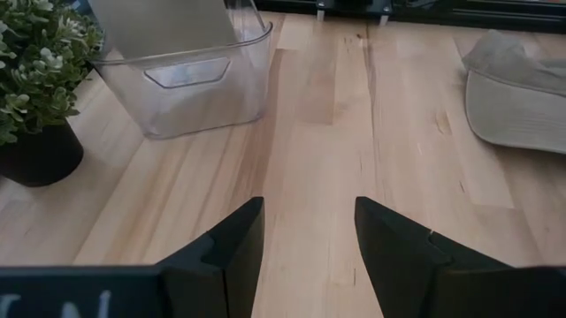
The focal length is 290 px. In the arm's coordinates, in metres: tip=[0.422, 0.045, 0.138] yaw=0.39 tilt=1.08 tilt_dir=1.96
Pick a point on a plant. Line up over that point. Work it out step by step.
Plant: pixel (36, 88)
Spot straight below the gripper: (298, 313)
Error right in the image ≈ -0.175 m
Error up in the image ≈ 0.102 m
Image right, in the arm's axes = (cos(yaw), sin(yaw)) = (cos(0.39), sin(0.39)) = (0.925, 0.380)
Image up, in the arm's axes = (-sin(yaw), cos(yaw)) = (-0.380, 0.925)
Move = error right × image right + error up × image up = -0.175 × (0.925, 0.380) + 0.102 × (-0.380, 0.925) = (-0.201, 0.028) m
Target = tip + move = (0.422, 0.045) + (-0.201, 0.028) = (0.221, 0.073) m
Distance to move = √((-0.201)² + 0.028²) = 0.203 m
Lined up to begin with (within 0.02 m)? 0.203 ≥ 0.02, so no
